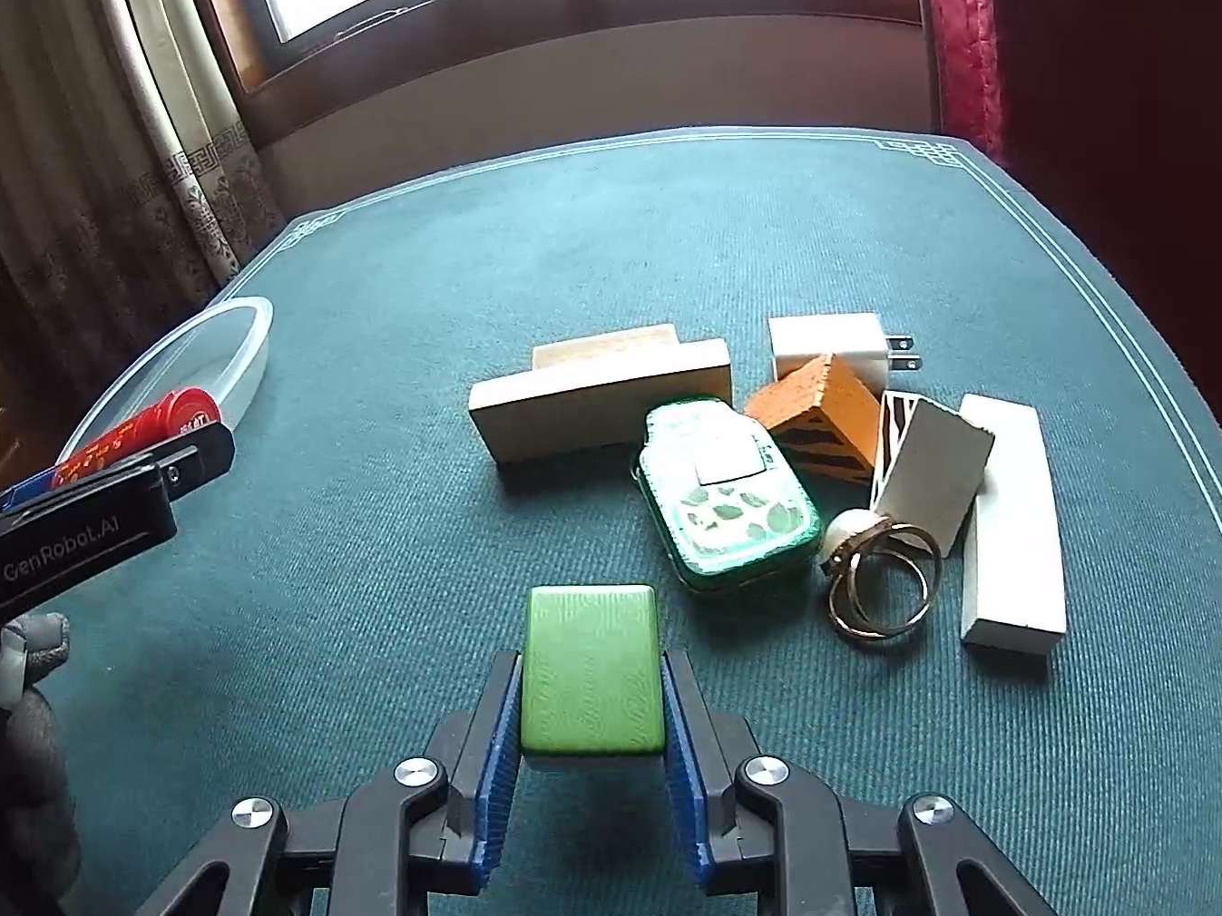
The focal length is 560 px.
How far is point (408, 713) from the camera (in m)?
0.153
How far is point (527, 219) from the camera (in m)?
0.355
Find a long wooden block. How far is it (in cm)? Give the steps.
Position in the image: (580, 404)
Edges: (476, 425), (730, 376)
Size in pixels = √((730 − 476)² + (425 − 376)²) = 259 px
Actual size ≈ 8.8 cm
Distance from the camera = focal length × actual size / size in pixels = 560 × 8.8 / 259 = 19.0 cm
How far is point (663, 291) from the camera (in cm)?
25.8
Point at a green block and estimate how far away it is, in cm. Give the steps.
Position in the image: (590, 657)
Edges: (522, 672), (660, 669)
Size in pixels = √((660 − 522)² + (672 − 669)²) = 138 px
Actual size ≈ 2.8 cm
Distance from the camera = focal length × actual size / size in pixels = 560 × 2.8 / 138 = 11.4 cm
